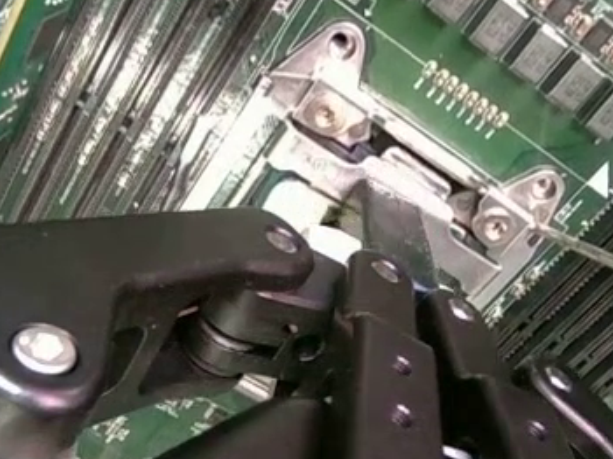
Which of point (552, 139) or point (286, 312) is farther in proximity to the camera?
point (552, 139)

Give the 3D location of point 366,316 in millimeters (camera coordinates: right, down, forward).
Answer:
(9, 13, 100)

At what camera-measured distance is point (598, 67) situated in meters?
0.142

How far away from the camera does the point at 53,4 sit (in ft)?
0.418

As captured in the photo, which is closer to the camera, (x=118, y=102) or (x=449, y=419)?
(x=449, y=419)

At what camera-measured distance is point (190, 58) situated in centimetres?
14.7

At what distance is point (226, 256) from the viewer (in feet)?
0.335

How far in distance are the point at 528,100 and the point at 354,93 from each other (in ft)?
0.121

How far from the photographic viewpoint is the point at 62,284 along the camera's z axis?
79 millimetres

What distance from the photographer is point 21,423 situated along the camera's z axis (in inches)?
2.56

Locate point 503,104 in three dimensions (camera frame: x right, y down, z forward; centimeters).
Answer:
(4.2, -2.7, 15.0)

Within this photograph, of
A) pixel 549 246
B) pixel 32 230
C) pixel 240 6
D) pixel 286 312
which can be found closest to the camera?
pixel 32 230

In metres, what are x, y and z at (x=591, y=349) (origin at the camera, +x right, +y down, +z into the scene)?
(0.073, 0.031, 0.175)

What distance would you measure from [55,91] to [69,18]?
17mm

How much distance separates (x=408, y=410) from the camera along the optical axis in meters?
0.083

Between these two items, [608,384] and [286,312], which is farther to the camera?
[608,384]

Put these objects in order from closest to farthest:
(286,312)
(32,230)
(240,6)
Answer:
(32,230) < (286,312) < (240,6)

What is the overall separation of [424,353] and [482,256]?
6.9 centimetres

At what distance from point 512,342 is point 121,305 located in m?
0.120

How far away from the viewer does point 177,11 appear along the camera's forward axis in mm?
143

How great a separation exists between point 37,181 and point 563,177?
119 mm

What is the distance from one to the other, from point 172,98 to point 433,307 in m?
0.072

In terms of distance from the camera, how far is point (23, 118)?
0.151 meters
